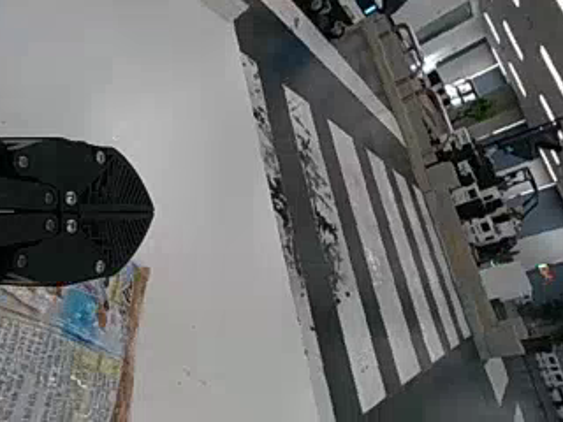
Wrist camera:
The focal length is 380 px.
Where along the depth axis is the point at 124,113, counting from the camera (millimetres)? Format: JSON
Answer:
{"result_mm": 398}
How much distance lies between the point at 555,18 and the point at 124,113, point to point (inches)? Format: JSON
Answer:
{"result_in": 314.9}
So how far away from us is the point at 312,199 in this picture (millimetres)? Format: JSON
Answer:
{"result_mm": 2587}
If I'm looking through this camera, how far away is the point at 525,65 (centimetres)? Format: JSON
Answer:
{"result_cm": 959.9}
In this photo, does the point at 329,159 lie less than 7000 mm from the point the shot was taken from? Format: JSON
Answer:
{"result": true}
